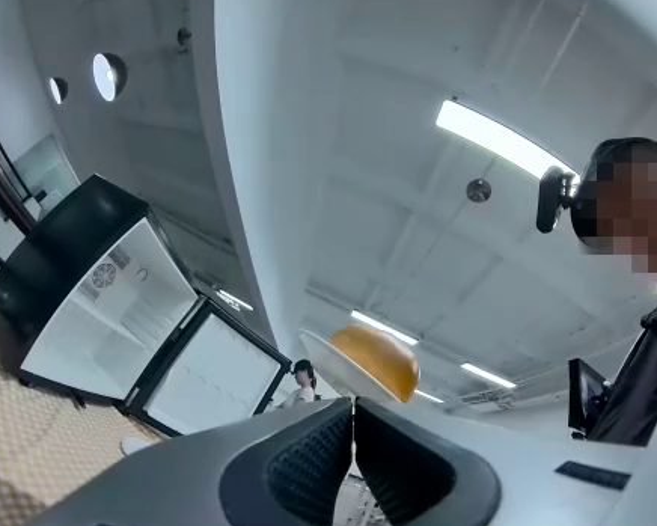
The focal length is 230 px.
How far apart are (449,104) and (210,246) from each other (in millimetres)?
4514

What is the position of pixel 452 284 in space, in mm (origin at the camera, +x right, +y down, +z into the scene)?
(2056, 329, 3438)

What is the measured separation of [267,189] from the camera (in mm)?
2251

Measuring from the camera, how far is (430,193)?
2665 mm

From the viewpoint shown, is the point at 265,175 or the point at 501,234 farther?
the point at 501,234

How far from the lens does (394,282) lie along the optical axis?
13.256ft

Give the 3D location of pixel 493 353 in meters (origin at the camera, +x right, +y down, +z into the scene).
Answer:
(3.626, 1.963, 4.040)

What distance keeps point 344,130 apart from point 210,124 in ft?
5.617

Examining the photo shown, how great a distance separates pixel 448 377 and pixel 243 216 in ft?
20.736

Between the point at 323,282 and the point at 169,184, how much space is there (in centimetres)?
364.0

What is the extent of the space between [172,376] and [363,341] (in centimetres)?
74.1

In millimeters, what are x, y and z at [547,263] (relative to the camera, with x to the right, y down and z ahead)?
(2995, -63, 2341)

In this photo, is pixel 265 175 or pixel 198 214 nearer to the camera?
pixel 265 175

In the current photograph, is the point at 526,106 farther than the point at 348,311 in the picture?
No

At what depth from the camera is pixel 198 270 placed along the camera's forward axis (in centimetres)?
542.0

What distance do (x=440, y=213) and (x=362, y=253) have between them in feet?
5.043

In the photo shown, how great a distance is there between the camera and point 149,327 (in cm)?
65.6

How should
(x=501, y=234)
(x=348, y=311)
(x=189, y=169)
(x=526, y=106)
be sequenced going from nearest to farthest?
(x=526, y=106)
(x=501, y=234)
(x=189, y=169)
(x=348, y=311)

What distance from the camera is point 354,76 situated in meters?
2.109

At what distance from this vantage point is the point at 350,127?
255.2 cm

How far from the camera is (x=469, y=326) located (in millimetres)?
3874

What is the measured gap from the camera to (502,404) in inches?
160.36

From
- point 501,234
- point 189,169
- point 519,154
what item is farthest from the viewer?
point 189,169
